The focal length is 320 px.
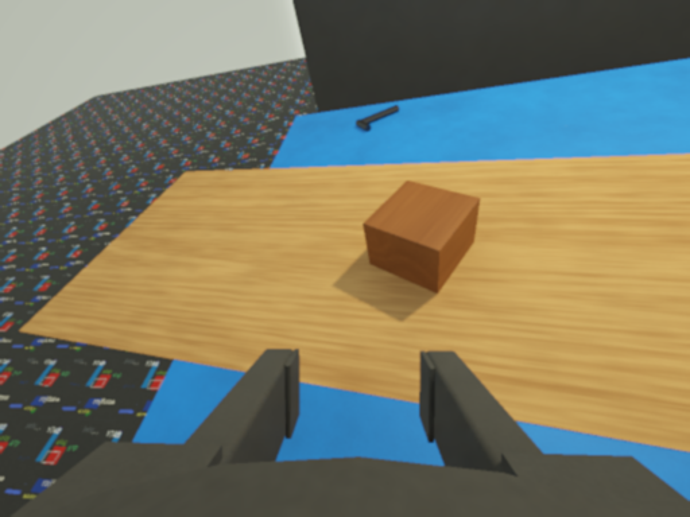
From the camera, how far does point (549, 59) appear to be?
22.59 inches

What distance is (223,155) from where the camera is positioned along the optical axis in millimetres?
2404

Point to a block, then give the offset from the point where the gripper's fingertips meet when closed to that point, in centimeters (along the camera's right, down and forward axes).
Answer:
(422, 233), offset (4.4, -5.9, 9.1)

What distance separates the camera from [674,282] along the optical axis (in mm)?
194

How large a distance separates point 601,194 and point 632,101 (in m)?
0.188

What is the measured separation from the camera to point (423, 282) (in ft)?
0.718

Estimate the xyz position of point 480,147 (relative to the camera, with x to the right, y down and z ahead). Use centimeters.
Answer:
(14.5, -11.9, 34.1)

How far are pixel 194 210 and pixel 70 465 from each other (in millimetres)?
1147

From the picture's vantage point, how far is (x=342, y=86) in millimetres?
641

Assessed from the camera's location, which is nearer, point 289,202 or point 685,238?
point 685,238

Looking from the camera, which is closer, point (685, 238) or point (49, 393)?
point (685, 238)

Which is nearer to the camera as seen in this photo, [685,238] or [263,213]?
[685,238]

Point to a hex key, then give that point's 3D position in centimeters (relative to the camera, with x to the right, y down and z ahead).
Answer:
[376, 117], at (4.3, -19.0, 43.1)

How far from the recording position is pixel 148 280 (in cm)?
28.3

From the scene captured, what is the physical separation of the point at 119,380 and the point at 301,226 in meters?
1.257

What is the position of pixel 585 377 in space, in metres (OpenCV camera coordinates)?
(0.125, 0.062, 0.165)

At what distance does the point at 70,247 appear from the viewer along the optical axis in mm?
1871

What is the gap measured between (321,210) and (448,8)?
47.9 centimetres

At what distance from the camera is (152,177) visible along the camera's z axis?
92.78 inches
